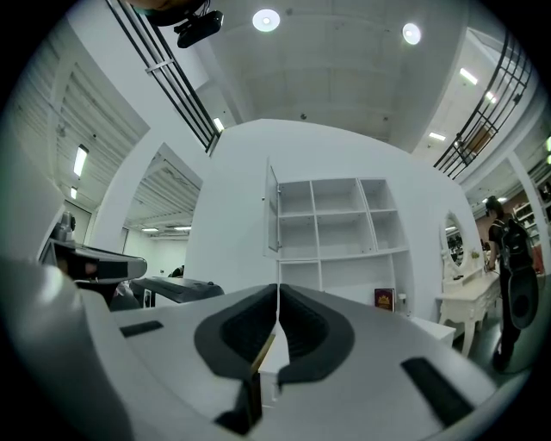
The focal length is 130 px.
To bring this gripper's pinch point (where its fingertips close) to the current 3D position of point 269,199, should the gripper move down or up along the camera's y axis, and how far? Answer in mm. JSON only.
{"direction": "up", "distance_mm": 172}

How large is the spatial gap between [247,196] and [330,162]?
41.64 inches

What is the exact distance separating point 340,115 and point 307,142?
3.97 meters

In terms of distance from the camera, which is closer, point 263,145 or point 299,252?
point 299,252

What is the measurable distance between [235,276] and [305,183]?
1054mm

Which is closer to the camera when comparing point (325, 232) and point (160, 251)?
point (325, 232)

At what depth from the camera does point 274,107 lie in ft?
12.42

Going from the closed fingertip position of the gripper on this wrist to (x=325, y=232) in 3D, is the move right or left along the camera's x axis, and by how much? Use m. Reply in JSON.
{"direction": "right", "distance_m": 0.436}

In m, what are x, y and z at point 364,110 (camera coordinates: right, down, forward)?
(3.153, -3.947, 3.340)

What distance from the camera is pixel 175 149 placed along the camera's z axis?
3.905ft

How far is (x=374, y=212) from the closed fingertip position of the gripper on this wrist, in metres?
1.08

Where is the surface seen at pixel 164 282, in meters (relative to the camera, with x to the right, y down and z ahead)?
(-0.787, 0.434, 0.679)

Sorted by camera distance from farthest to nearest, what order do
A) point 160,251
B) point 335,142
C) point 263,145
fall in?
1. point 160,251
2. point 263,145
3. point 335,142

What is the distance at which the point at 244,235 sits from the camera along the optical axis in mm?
1262

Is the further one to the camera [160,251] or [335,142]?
[160,251]

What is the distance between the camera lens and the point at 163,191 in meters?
2.17

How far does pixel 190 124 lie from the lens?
1571mm

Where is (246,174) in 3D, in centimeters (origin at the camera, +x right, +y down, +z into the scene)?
(-39.0, -57.1, 156.9)

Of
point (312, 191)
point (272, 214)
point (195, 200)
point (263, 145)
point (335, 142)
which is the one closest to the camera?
point (272, 214)

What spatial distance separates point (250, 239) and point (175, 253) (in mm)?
5010

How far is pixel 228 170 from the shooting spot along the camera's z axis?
5.467ft

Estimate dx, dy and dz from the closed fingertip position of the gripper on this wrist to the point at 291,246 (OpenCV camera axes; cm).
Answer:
(13.0, 18.7, 101.9)

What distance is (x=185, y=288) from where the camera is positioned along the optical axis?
628 mm

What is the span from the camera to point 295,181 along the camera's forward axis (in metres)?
1.07

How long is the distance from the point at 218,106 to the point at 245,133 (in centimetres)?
331.4

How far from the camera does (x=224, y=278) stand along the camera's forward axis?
113.4 centimetres

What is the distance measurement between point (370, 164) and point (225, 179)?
1.85 metres
